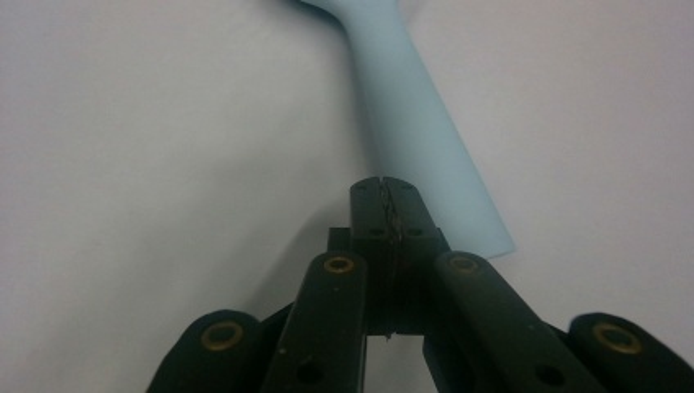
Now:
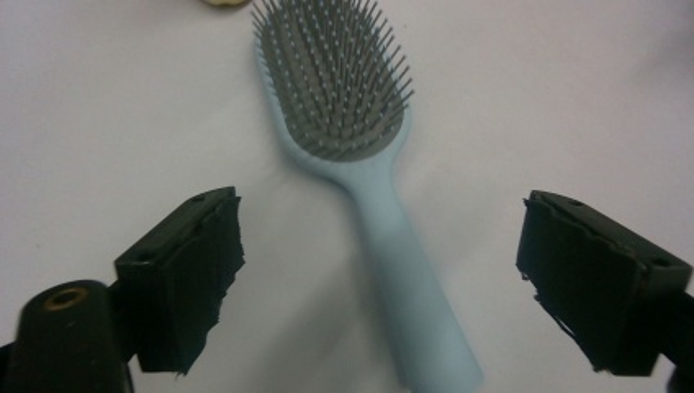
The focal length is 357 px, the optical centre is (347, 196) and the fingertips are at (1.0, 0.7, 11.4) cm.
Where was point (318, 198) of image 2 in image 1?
[309, 42]
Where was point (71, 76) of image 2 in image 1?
out of view
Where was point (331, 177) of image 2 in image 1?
[321, 4]
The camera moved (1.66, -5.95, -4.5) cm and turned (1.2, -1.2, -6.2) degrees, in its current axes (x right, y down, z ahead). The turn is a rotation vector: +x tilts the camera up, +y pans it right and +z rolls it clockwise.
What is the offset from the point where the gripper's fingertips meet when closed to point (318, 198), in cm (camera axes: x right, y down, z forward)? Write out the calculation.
Match in image 1: (309, 42)
Lens distortion: small
Corrected for the turn = (309, 42) rotated by (-1.2, 1.2, 6.2) degrees = (333, 48)
Disparity in y = 48 - 198 = -150 px
Pixels from centre = 48 - 196 = -148 px
Depth = (focal length × move down - pixels from centre × move ahead) / disparity = (357 × (-5.95) - (-148) × (-4.5)) / (-150) = (-2124.15 - 666) / (-150) = -2790.15 / (-150) = 18.6 cm
Right of the camera = (x - centre x) × depth / focal length = (318 - 347) × 18.6 / 357 = -1.5 cm
Down from the camera = (y - centre y) × depth / focal length = (198 - 196) × 18.6 / 357 = 0.1 cm
From the fingertips = (right, down, depth) - fingertips = (-1.5, 0.1, 18.6) - (1.0, 0.7, 11.4) = (-2.5, -0.6, 7.2) cm
Between the fingers? no
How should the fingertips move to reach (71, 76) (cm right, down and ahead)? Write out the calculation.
Match in image 1: out of view, so can't triangulate
Depth by eye ≈ 21.1 cm
Right of the camera ≈ -16.5 cm
Down from the camera ≈ -7.2 cm
From the fingertips = (right, down, depth) - fingertips = (-16.5, -7.2, 21.1) - (1.0, 0.7, 11.4) = (-17.5, -7.9, 9.7) cm
Between the fingers? no
